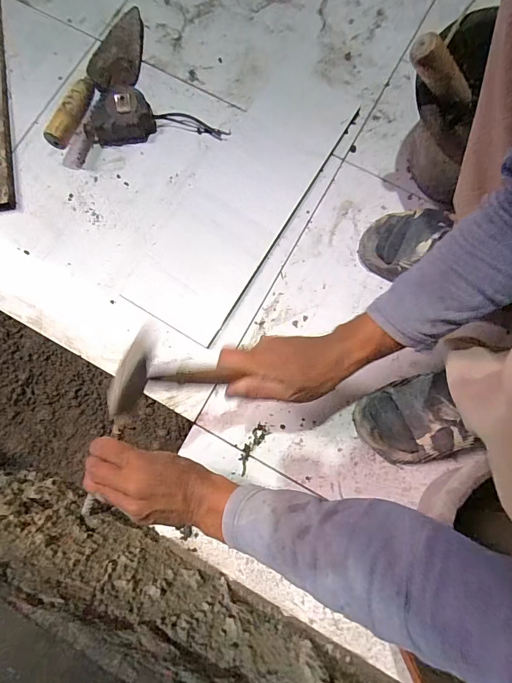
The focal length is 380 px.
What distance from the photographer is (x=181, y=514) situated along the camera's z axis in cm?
40.6

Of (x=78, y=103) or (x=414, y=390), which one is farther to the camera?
(x=78, y=103)

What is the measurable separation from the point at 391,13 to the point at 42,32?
2.195 feet

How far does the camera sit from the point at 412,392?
52.6 centimetres

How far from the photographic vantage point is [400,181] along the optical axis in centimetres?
64.2

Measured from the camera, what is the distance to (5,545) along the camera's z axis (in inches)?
14.01

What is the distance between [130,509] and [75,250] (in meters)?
0.43

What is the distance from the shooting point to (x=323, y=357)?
0.40m

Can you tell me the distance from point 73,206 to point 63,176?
0.06 metres

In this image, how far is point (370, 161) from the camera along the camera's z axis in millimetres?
649

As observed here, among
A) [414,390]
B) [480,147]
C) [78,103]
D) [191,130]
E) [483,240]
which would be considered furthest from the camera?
[191,130]

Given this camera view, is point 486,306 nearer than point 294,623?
Yes

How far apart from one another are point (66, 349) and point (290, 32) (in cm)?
68.7

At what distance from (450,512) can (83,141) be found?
764 millimetres

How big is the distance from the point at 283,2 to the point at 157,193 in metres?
0.46

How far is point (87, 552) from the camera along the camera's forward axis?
0.42 meters

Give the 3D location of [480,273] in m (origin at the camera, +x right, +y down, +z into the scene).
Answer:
(0.208, -0.063, 0.355)

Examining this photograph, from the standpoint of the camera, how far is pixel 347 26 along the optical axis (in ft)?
2.27

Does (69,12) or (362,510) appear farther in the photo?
(69,12)

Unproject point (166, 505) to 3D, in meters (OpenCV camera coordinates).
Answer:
(-0.095, 0.173, 0.400)

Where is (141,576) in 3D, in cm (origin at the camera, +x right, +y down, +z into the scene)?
(-13.4, 27.3, 44.1)

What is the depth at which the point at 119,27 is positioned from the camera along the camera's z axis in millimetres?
681

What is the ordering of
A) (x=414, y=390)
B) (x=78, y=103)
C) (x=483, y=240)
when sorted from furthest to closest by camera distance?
(x=78, y=103)
(x=414, y=390)
(x=483, y=240)
